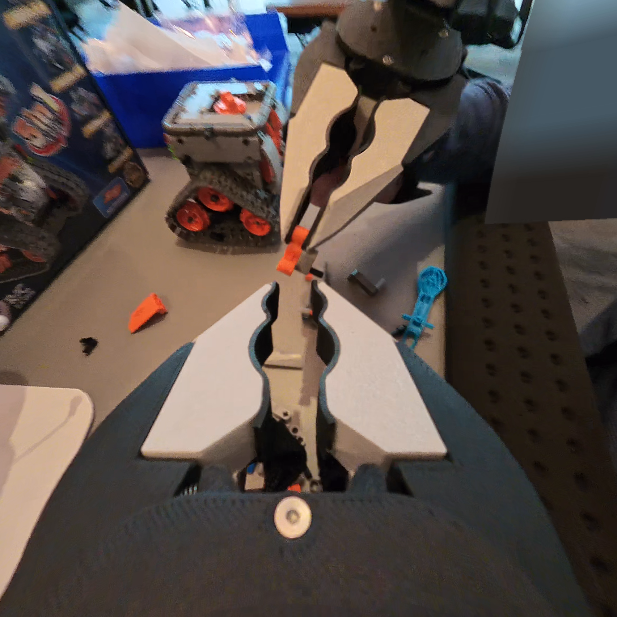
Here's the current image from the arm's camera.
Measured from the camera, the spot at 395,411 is 2.8 in away.
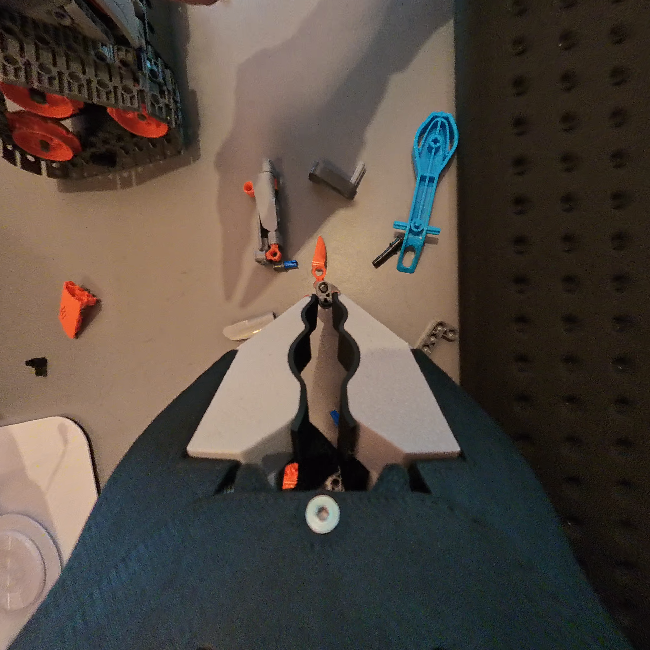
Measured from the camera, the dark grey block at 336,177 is 6.9 in away.
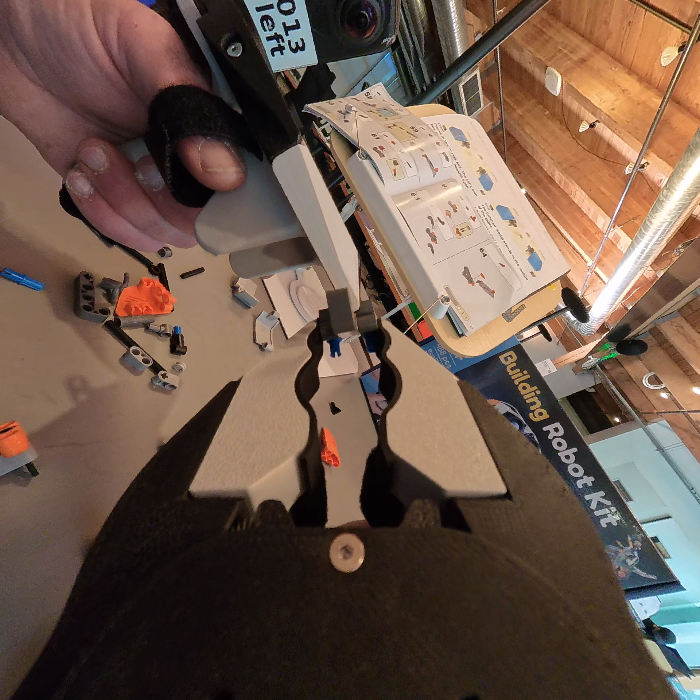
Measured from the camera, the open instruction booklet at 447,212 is 14.3 in away.
